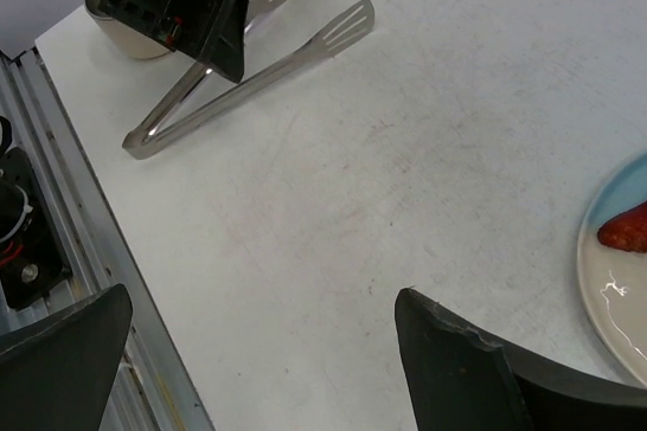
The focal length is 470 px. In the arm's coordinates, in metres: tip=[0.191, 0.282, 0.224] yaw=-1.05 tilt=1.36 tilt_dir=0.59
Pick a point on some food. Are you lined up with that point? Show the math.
Food: at (632, 231)
Going straight down, the gripper lands at: (358, 395)
Error right in the image: about 0.183 m
Error up in the image: about 0.089 m
Image right, in the arm's axes = (cos(yaw), sin(yaw)) = (cos(-1.05), sin(-1.05)) = (0.498, -0.867)
Image up, in the arm's axes = (-sin(yaw), cos(yaw)) = (0.867, 0.498)
Move = error right * image right + error up * image up = 0.183 * (0.498, -0.867) + 0.089 * (0.867, 0.498) = (0.168, -0.114) m
Target = tip + move = (0.191, 0.282) + (0.168, -0.114) = (0.359, 0.168) m
Length of the move = sqrt(0.168^2 + (-0.114)^2) = 0.203 m
Lined up (within 0.02 m)? 0.203 >= 0.02, so no
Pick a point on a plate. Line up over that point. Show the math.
Plate: at (619, 281)
Going straight down, the gripper lands at: (358, 395)
Error right in the image: about 0.177 m
Error up in the image: about 0.066 m
Image right, in the arm's axes = (cos(yaw), sin(yaw)) = (cos(-1.05), sin(-1.05)) = (0.498, -0.867)
Image up, in the arm's axes = (-sin(yaw), cos(yaw)) = (0.867, 0.498)
Move = error right * image right + error up * image up = 0.177 * (0.498, -0.867) + 0.066 * (0.867, 0.498) = (0.145, -0.121) m
Target = tip + move = (0.191, 0.282) + (0.145, -0.121) = (0.336, 0.161) m
Length of the move = sqrt(0.145^2 + (-0.121)^2) = 0.189 m
Lined up before moving (within 0.02 m)? 0.189 >= 0.02, so no
